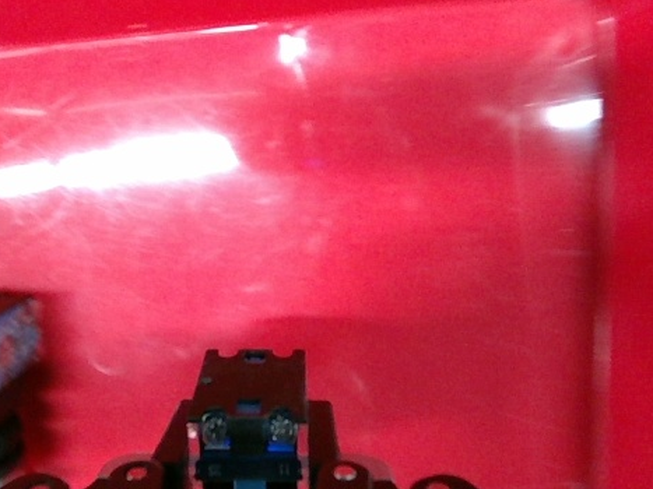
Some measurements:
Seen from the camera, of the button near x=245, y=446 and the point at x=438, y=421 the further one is the point at x=438, y=421.
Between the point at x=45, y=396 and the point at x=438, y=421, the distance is 145 mm.
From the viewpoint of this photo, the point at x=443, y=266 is 186 mm away.
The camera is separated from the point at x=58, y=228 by 184 mm.
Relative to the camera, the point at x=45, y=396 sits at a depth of 195 mm.
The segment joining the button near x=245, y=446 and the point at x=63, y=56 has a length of 139 mm.
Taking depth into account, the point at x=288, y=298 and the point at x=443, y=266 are 54 mm apart.
